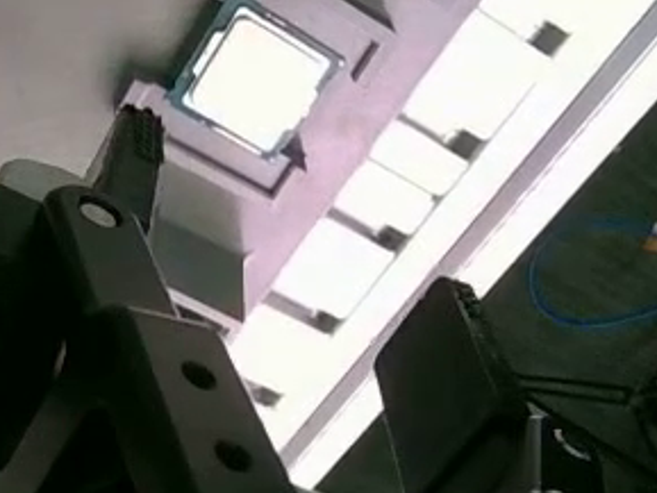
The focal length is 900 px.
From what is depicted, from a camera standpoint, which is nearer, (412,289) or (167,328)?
(167,328)

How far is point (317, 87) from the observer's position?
0.26 m

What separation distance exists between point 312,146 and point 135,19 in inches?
2.60

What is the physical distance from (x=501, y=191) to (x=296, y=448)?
0.13 metres

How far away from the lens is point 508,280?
1.38 metres

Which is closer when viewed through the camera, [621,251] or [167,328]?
[167,328]

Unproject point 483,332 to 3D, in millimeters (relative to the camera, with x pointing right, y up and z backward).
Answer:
(24, -14, -146)

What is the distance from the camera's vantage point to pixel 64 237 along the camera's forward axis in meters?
0.10

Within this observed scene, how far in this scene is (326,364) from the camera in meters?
0.34

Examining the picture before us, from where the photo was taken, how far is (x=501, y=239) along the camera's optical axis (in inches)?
12.36

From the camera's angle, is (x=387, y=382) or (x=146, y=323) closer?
(x=146, y=323)

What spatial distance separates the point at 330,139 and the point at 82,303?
19.3cm

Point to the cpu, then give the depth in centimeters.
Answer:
[260,80], 25.6 centimeters

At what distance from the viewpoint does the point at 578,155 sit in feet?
0.99

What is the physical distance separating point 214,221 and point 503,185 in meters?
0.10

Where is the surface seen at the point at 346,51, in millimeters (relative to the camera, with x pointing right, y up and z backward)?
(5, 55, -259)

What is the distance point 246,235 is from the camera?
0.30 metres

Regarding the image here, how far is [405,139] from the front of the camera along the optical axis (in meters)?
0.29
